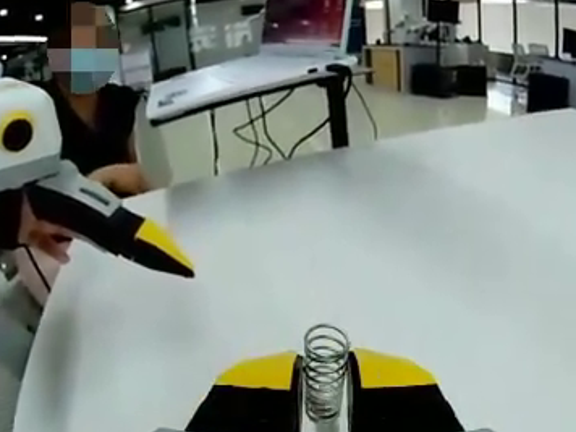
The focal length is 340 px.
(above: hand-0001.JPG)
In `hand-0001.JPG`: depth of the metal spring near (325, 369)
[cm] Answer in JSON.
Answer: {"answer_cm": 11.4}
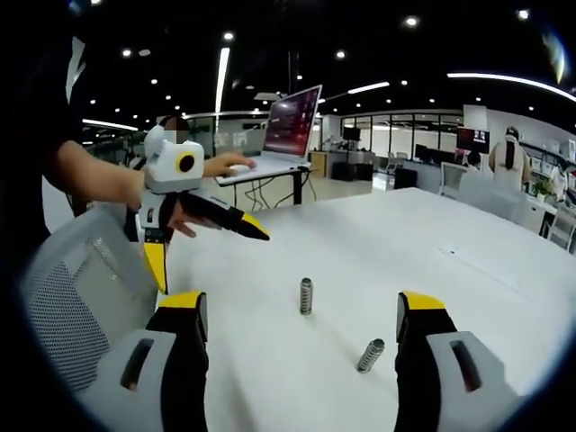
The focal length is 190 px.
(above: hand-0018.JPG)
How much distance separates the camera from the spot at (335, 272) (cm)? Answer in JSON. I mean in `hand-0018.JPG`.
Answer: {"answer_cm": 32.2}
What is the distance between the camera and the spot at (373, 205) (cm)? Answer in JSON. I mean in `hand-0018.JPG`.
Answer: {"answer_cm": 69.6}
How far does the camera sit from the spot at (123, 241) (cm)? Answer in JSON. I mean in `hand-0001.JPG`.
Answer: {"answer_cm": 20.5}
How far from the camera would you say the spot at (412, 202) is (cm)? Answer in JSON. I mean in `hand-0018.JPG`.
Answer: {"answer_cm": 74.7}
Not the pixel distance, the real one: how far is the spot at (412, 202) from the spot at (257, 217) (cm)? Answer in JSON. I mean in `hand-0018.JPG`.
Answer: {"answer_cm": 67.0}
